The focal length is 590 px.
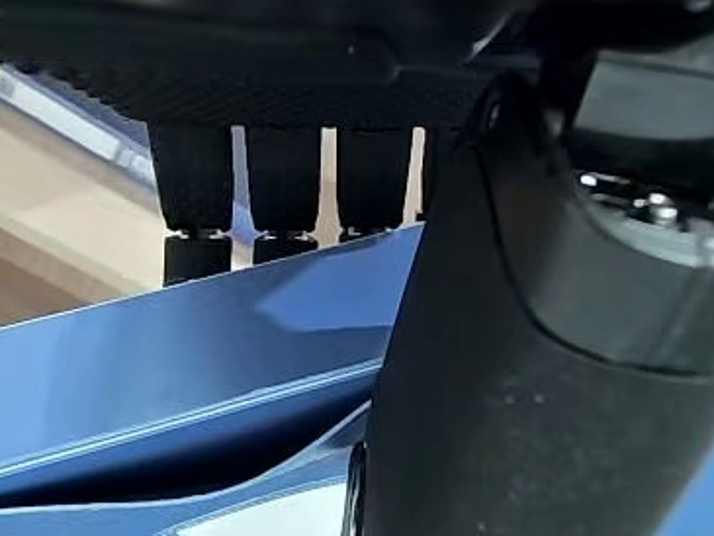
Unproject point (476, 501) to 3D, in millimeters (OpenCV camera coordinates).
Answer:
(14, 27, 72)

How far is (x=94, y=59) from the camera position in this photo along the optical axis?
64mm

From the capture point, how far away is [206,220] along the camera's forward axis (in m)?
0.14

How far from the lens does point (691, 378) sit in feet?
0.19

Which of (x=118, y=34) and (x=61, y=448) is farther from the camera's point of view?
(x=61, y=448)

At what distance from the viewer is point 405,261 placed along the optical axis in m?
0.11

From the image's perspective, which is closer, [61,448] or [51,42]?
[51,42]

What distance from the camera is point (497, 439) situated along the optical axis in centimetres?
6.7

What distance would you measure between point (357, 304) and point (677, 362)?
0.06 metres

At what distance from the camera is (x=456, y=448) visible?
0.07 metres

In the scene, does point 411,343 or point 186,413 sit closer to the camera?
point 411,343

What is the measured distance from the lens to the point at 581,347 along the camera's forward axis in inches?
2.33

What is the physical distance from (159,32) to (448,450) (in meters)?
0.06

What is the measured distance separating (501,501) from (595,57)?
0.164 feet

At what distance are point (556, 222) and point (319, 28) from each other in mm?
30

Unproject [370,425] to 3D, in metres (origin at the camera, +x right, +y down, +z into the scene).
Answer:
(0.002, 0.022, 0.083)

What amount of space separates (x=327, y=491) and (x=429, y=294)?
0.162ft

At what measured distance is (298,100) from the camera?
3.51 inches

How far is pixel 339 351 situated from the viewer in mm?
99

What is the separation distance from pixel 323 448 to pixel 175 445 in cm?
2.5

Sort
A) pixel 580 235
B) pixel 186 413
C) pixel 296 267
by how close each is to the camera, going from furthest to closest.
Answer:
pixel 296 267 → pixel 186 413 → pixel 580 235

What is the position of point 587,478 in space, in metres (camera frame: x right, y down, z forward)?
(0.025, 0.023, 0.066)

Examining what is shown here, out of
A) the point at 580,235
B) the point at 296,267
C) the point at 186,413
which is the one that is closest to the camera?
the point at 580,235
